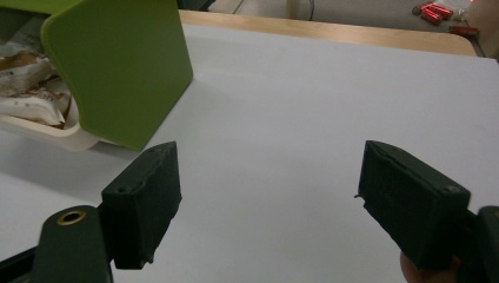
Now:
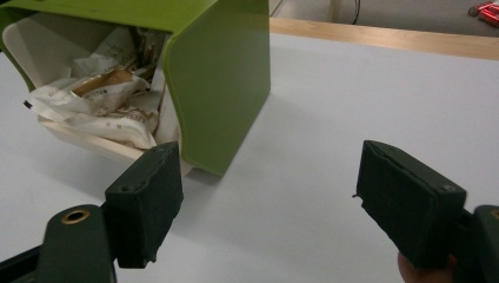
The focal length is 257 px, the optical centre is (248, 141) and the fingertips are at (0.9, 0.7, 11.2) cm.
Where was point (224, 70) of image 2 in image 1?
[123, 52]
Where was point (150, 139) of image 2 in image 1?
[58, 115]
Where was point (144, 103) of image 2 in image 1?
[59, 86]
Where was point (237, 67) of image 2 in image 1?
[141, 52]
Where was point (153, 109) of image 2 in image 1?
[65, 90]
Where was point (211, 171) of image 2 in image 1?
[122, 145]
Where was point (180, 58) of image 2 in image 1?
[62, 37]
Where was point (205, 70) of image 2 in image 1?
[97, 50]
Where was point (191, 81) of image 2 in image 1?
[80, 59]
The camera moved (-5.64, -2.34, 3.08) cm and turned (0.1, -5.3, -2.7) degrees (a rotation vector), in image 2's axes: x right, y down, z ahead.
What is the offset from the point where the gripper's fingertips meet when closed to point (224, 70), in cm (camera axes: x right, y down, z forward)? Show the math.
Same point in image 1: (123, 52)
Lens distortion: small
Corrected for the turn = (123, 52) rotated by (-0.1, 5.3, 2.7) degrees = (155, 51)
Parallax in x = 155 - 224 = -69 px
Pixels from centre = 155 - 248 = -93 px
Depth = (focal length * move right - pixels from centre * move ahead) / parallax = (257 * (-5.64) - (-93) * 3.08) / (-69) = (-1449.48 - (-286.44)) / (-69) = -1163.04 / (-69) = 16.9 cm
Right of the camera = (x - centre x) * depth / focal length = (224 - 248) * 16.9 / 257 = -1.6 cm
Down from the camera = (y - centre y) * depth / focal length = (70 - 141) * 16.9 / 257 = -4.7 cm
Offset = (right, down, depth) - fingertips = (-1.6, -4.7, 16.9) - (0.9, 0.7, 11.2) = (-2.5, -5.4, 5.7) cm
Would the fingertips close on that exact spot? no
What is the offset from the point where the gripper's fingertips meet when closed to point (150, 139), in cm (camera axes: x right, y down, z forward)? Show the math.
Same point in image 1: (58, 115)
Lens distortion: small
Corrected for the turn = (58, 115) rotated by (-0.1, 5.3, 2.7) degrees = (94, 109)
Parallax in x = 94 - 150 = -56 px
Pixels from centre = 94 - 248 = -154 px
Depth = (focal length * move right - pixels from centre * move ahead) / parallax = (257 * (-5.64) - (-154) * 3.08) / (-56) = (-1449.48 - (-474.32)) / (-56) = -975.16 / (-56) = 17.4 cm
Right of the camera = (x - centre x) * depth / focal length = (150 - 248) * 17.4 / 257 = -6.6 cm
Down from the camera = (y - centre y) * depth / focal length = (139 - 141) * 17.4 / 257 = -0.1 cm
Offset = (right, down, depth) - fingertips = (-6.6, -0.1, 17.4) - (0.9, 0.7, 11.2) = (-7.5, -0.8, 6.2) cm
Would the fingertips close on that exact spot? no
